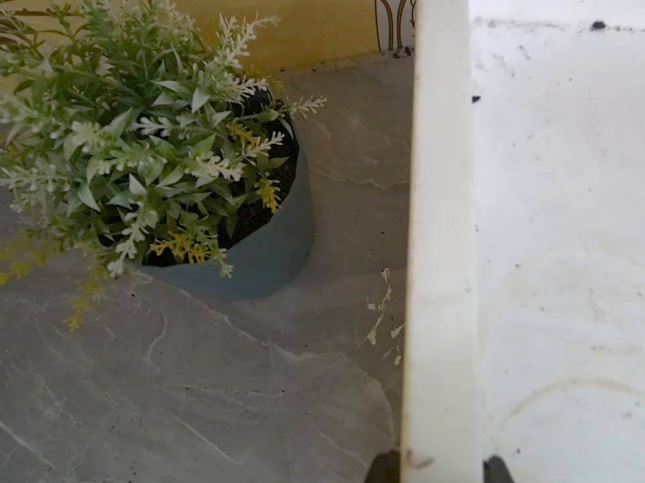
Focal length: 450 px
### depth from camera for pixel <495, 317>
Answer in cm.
10.9 centimeters

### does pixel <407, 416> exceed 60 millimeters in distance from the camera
yes

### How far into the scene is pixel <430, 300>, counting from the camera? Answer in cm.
9.2 centimeters

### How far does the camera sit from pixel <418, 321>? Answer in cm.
9.0 centimeters

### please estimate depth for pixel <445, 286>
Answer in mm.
93 millimeters

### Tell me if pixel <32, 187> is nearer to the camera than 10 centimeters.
no

